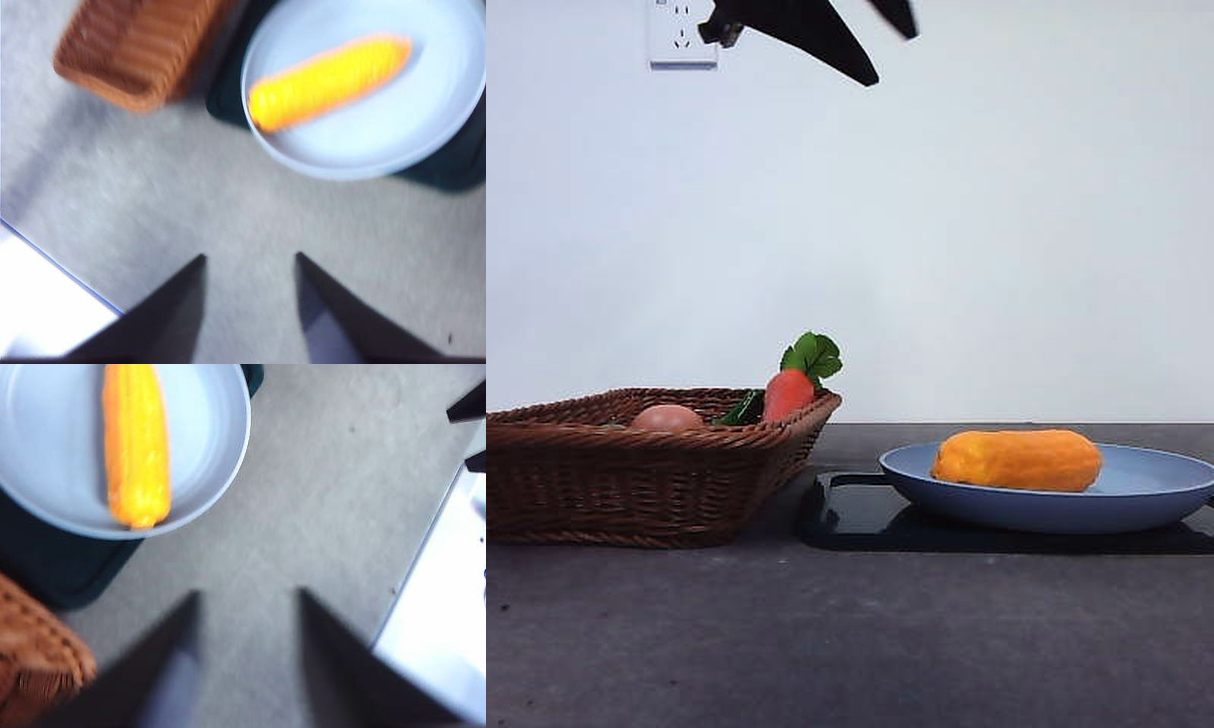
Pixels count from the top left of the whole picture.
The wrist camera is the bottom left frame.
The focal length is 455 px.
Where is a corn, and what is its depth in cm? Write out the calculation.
Location: (135, 435)
Edge pixels: (105, 437), (168, 434)
Size in pixels = sqrt((168 - 105)^2 + (437 - 434)^2) = 63 px
Real size ≈ 4.6 cm
Depth = focal length * real size / size in pixels = 455 * 4.6 / 63 = 33.2 cm
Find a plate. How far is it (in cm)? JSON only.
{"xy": [31, 390], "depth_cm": 34.1}
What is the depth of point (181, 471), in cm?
37.1
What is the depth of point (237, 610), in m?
0.38
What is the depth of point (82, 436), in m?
0.35
